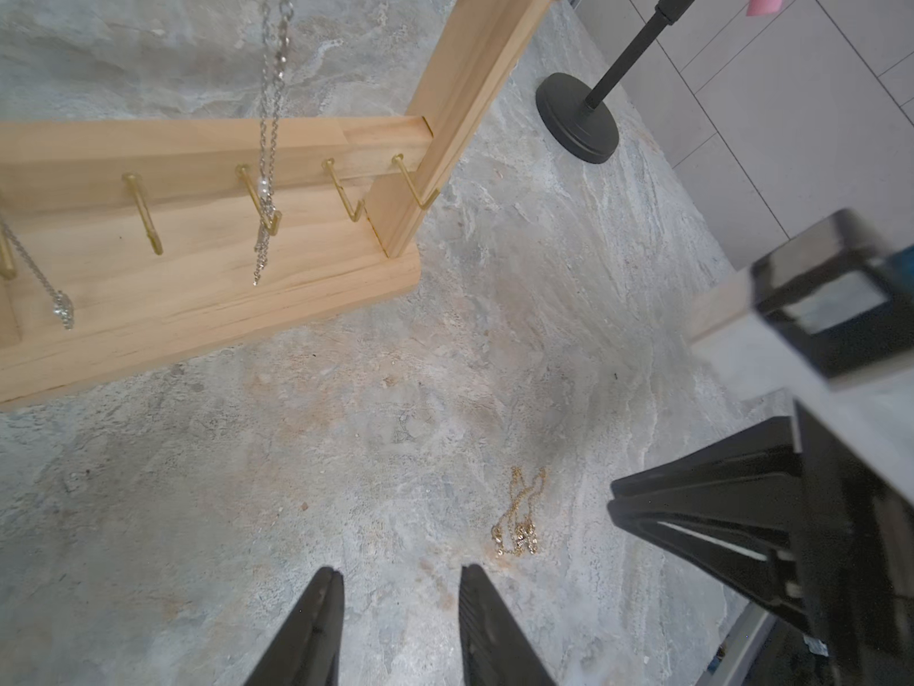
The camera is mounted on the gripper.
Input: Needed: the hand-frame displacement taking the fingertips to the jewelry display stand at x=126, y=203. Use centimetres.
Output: Left: 10.5 cm, up: 7.2 cm and forward: 9.3 cm
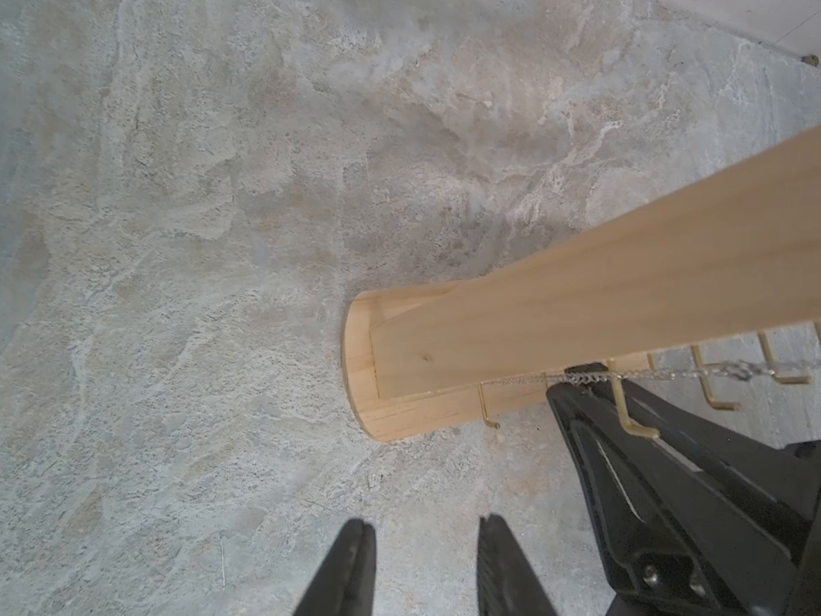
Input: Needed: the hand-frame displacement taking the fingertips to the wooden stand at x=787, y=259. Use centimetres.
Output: Right: 5.9 cm, up: 5.4 cm and forward: 0.7 cm
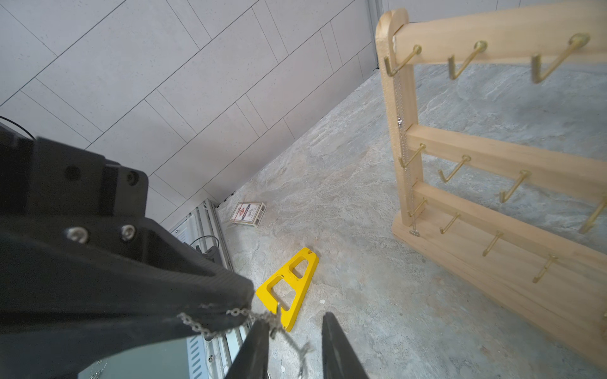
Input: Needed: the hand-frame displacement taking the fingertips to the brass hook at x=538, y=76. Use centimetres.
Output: Right: 13.1 cm, up: 9.2 cm and forward: 7.0 cm
